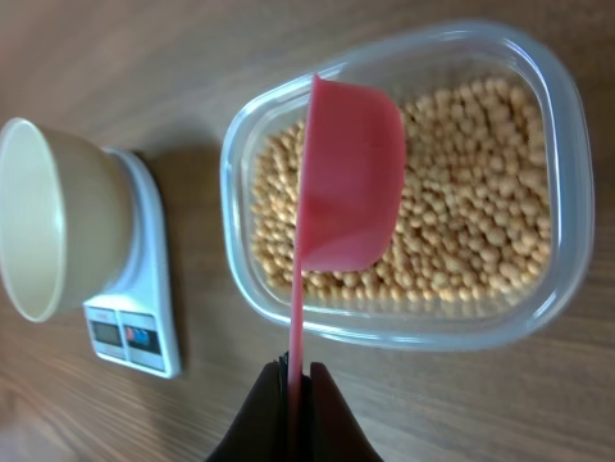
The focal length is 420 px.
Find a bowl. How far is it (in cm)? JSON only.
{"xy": [60, 190], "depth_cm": 28.9}
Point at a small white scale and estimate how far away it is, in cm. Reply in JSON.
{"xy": [128, 313], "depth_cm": 40.2}
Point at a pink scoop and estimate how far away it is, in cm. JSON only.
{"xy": [354, 161], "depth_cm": 12.7}
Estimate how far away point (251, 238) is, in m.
0.221
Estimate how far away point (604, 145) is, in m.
0.175
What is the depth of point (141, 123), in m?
0.406
